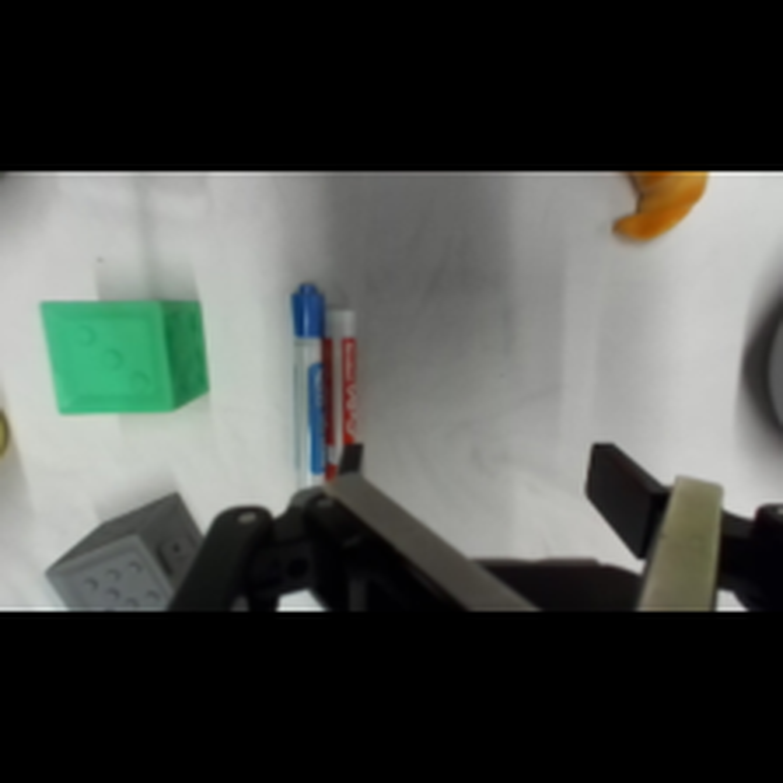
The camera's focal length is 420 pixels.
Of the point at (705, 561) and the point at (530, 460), the point at (705, 561) is higher.
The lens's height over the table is 26.3 centimeters.
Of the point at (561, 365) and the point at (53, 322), the point at (53, 322) is higher.
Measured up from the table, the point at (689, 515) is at 17.9 centimeters.
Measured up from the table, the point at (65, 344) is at 4.8 centimeters.
